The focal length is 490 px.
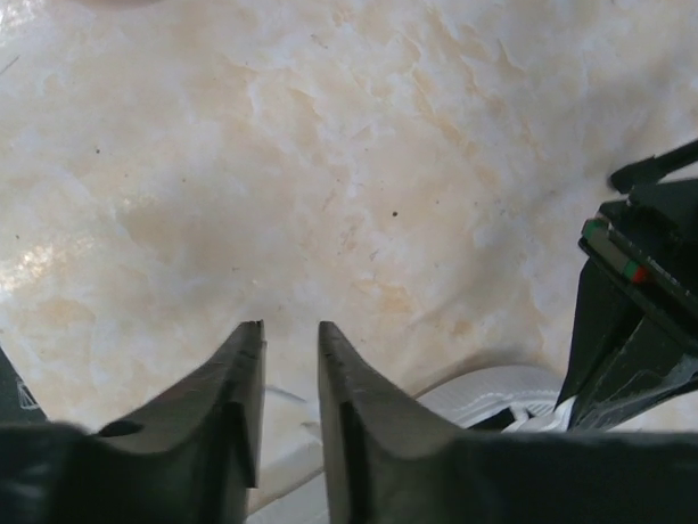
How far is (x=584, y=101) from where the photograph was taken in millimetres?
323

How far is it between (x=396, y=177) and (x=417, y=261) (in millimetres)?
48

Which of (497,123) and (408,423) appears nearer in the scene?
(408,423)

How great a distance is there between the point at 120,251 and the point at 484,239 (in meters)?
0.202

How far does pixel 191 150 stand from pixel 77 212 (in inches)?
2.33

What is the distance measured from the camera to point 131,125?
21.8 cm

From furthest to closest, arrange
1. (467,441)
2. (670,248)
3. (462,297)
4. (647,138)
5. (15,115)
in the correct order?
(647,138), (462,297), (15,115), (670,248), (467,441)

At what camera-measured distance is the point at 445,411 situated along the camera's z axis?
10.42 inches

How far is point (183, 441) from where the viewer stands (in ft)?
0.208

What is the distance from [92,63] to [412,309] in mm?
203

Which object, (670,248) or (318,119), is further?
(318,119)

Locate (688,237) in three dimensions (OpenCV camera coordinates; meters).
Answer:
(0.110, -0.008, 0.170)

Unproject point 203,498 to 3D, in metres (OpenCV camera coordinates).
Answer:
(-0.021, 0.035, 0.070)

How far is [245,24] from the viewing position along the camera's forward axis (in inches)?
9.29

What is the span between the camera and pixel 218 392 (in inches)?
3.49

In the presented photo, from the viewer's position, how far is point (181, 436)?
0.065 metres

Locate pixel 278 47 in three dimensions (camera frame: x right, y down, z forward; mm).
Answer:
(-36, -107, 243)

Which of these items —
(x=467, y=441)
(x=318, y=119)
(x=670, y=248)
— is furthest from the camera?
(x=318, y=119)

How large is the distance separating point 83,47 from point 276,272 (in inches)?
5.37

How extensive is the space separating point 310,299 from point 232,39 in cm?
13.5

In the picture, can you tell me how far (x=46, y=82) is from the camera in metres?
0.203

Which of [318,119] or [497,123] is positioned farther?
[497,123]

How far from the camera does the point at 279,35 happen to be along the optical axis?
0.243m
